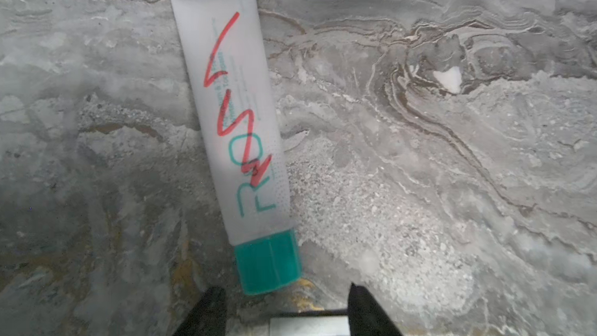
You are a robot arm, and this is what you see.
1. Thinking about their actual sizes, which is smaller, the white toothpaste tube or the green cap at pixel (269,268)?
green cap
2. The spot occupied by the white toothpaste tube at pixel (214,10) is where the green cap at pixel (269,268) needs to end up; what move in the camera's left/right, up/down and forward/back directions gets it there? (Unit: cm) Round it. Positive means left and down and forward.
4, -13, 3
